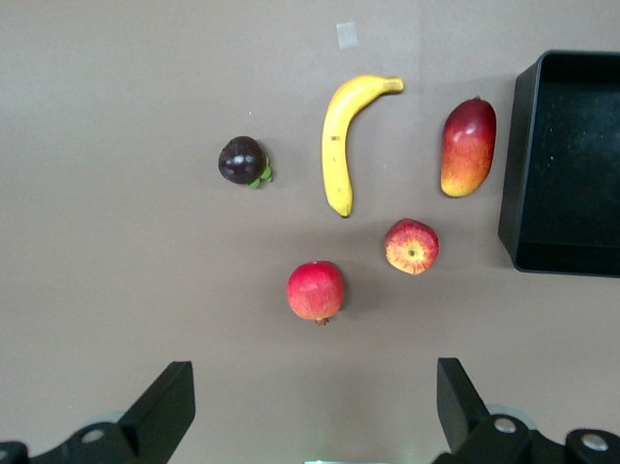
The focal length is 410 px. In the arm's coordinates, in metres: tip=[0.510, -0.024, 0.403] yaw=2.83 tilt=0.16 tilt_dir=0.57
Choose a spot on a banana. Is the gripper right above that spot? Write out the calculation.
Banana: at (363, 88)
Going straight down, the gripper lands at: (366, 195)
Offset right in the image ≈ -0.001 m
Offset up in the image ≈ 0.138 m
Image right, in the arm's axes = (cos(yaw), sin(yaw)) = (cos(2.83), sin(2.83)) = (-0.952, 0.307)
Image up, in the arm's axes = (-sin(yaw), cos(yaw)) = (-0.307, -0.952)
Move = offset right * image right + offset up * image up = -0.001 * (-0.952, 0.307) + 0.138 * (-0.307, -0.952) = (-0.041, -0.132) m
New position = tip + move = (0.510, -0.024) + (-0.041, -0.132) = (0.469, -0.156) m
Distance to move = sqrt((-0.041)^2 + (-0.132)^2) = 0.138 m
Lined up (within 0.02 m)? 0.138 >= 0.02, so no
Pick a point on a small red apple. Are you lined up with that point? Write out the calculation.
Small red apple: at (412, 248)
Going straight down, the gripper lands at: (366, 195)
Offset right in the image ≈ 0.059 m
Offset up in the image ≈ -0.056 m
Image right, in the arm's axes = (cos(yaw), sin(yaw)) = (cos(2.83), sin(2.83)) = (-0.952, 0.307)
Image up, in the arm's axes = (-sin(yaw), cos(yaw)) = (-0.307, -0.952)
Move = offset right * image right + offset up * image up = 0.059 * (-0.952, 0.307) + (-0.056) * (-0.307, -0.952) = (-0.039, 0.071) m
New position = tip + move = (0.510, -0.024) + (-0.039, 0.071) = (0.471, 0.047) m
Distance to move = sqrt((-0.039)^2 + 0.071^2) = 0.081 m
Lined up (within 0.02 m)? 0.081 >= 0.02, so no
